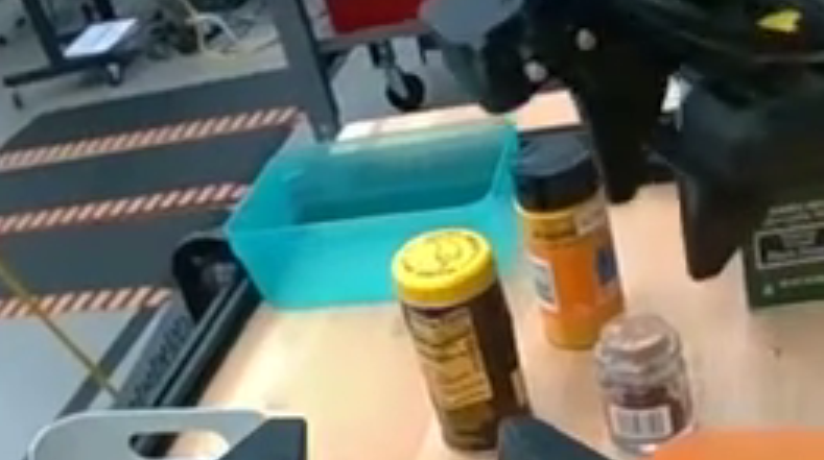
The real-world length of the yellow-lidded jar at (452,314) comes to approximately 4 inches.
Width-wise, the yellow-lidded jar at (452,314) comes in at 2 inches.
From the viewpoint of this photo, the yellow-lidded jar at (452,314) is 19 inches away.
